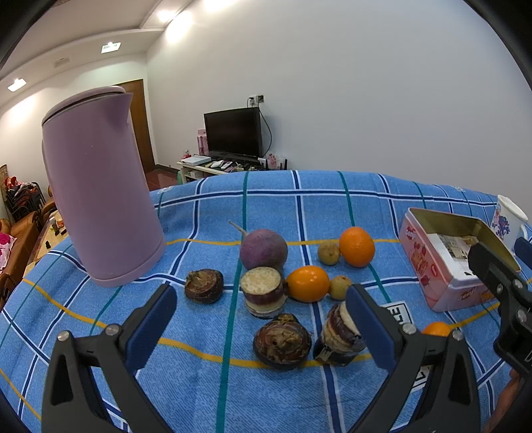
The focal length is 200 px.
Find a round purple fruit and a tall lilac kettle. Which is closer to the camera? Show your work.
Round purple fruit: at (264, 248), depth ≈ 19.5 cm
Tall lilac kettle: at (99, 186), depth ≈ 16.2 cm
Depths: 16.2 < 19.5
Closer: tall lilac kettle
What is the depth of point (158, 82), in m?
2.617
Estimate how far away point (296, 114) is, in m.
1.396
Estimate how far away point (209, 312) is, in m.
0.178
